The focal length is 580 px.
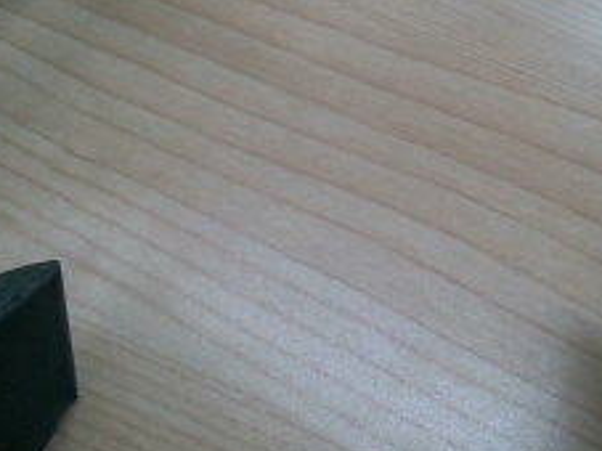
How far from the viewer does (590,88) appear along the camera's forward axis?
128 millimetres

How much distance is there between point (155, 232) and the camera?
111mm

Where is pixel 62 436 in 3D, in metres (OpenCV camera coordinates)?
(-0.040, 0.035, 0.094)

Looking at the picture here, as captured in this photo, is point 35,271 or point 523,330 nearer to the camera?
point 35,271

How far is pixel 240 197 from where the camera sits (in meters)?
0.12

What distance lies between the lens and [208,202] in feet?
0.38

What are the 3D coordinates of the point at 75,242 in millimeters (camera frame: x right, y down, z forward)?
(-43, 3, 110)

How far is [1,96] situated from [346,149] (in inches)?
3.01

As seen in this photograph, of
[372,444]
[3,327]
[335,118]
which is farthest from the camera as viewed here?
[335,118]

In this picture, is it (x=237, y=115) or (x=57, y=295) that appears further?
(x=237, y=115)

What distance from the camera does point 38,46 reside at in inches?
5.26

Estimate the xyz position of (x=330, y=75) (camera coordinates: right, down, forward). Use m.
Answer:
(0.006, -0.033, 0.130)

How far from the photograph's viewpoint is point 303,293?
10.6cm

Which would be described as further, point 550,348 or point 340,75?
point 340,75

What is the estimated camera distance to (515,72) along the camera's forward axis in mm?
130

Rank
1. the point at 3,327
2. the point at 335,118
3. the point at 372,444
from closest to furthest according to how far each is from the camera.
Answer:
1. the point at 3,327
2. the point at 372,444
3. the point at 335,118

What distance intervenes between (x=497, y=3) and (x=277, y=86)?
0.191 ft

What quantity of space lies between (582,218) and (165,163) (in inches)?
3.30

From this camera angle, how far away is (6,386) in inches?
2.64

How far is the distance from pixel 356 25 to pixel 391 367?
0.265 feet

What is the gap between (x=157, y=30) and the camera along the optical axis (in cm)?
13.6

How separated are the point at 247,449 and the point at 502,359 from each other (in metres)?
0.05

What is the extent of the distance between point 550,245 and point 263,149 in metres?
0.06
